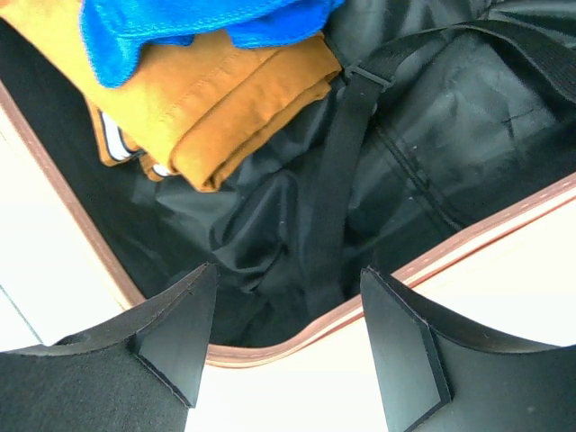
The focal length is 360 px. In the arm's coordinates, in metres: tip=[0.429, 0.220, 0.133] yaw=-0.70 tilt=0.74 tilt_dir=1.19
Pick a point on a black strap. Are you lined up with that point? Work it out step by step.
Black strap: pixel (553, 60)
Going straight down, the gripper lands at: (322, 236)
Offset right in the image ≈ 0.112 m
Offset up in the image ≈ 0.092 m
Image right, in the arm's axes = (cos(yaw), sin(yaw)) = (cos(-0.70), sin(-0.70)) = (0.765, -0.644)
Image up, in the arm's axes = (-sin(yaw), cos(yaw)) = (0.644, 0.765)
Move = offset right × image right + offset up × image up = 0.112 × (0.765, -0.644) + 0.092 × (0.644, 0.765) = (0.145, -0.002) m
Goal = tip + move = (0.429, 0.220) + (0.145, -0.002) = (0.574, 0.218) m
Length of the move = √(0.145² + (-0.002)²) = 0.145 m
Lined up (within 0.02 m)? 0.145 ≥ 0.02, so no
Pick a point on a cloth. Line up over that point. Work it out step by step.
Cloth: pixel (201, 103)
Going straight down, the gripper lands at: (322, 236)
Offset right in the image ≈ -0.053 m
Offset up in the image ≈ 0.075 m
Image right, in the arm's axes = (cos(yaw), sin(yaw)) = (cos(-0.70), sin(-0.70)) = (0.765, -0.644)
Image up, in the arm's axes = (-sin(yaw), cos(yaw)) = (0.644, 0.765)
Move = offset right × image right + offset up × image up = -0.053 × (0.765, -0.644) + 0.075 × (0.644, 0.765) = (0.008, 0.092) m
Goal = tip + move = (0.429, 0.220) + (0.008, 0.092) = (0.437, 0.312) m
Length of the move = √(0.008² + 0.092²) = 0.092 m
Lined up before moving (within 0.02 m)? 0.092 ≥ 0.02, so no
